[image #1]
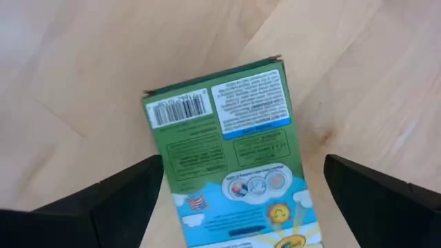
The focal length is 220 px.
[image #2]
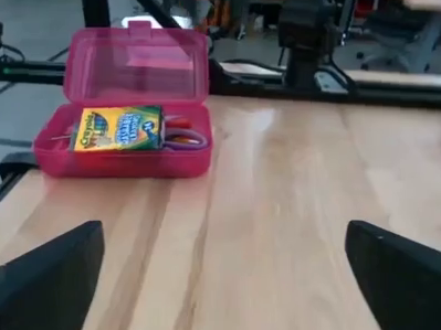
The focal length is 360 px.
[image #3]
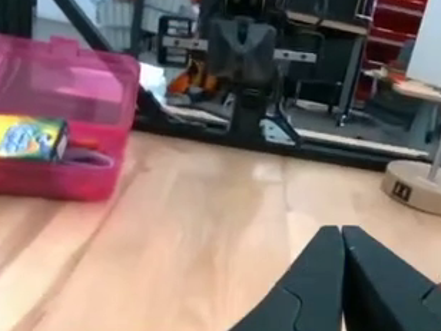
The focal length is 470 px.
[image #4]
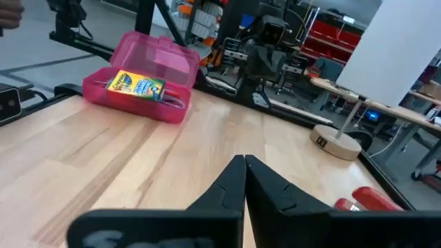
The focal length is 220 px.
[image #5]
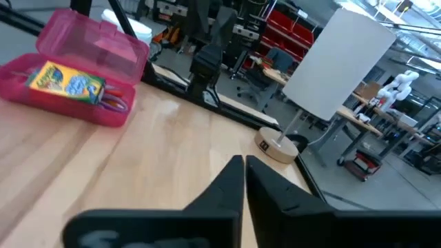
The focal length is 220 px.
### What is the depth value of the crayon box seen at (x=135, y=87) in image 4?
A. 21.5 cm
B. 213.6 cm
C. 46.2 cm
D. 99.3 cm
C.

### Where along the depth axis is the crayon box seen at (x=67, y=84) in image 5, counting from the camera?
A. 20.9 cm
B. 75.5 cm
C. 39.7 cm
C.

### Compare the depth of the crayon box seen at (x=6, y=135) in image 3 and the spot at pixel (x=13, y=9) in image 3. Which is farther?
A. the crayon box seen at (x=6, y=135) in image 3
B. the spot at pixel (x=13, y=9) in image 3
B.

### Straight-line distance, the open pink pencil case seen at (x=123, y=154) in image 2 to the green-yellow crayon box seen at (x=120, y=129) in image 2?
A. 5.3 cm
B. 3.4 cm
B.

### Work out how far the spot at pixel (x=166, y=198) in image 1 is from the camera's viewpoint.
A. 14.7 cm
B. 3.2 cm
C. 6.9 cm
A.

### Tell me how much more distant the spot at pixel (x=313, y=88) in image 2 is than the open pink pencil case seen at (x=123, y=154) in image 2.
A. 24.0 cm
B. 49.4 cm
A.

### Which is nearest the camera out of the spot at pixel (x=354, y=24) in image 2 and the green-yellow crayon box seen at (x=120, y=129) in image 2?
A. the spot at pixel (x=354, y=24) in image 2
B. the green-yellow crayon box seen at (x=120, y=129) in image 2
B.

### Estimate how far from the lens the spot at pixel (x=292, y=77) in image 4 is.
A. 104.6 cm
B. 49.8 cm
B.

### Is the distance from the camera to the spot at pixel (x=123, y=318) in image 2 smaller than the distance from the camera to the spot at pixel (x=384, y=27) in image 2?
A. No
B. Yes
B.

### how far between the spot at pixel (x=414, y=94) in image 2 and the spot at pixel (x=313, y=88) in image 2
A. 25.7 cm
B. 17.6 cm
B.

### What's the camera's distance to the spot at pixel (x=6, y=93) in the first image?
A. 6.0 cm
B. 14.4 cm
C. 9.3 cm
B.

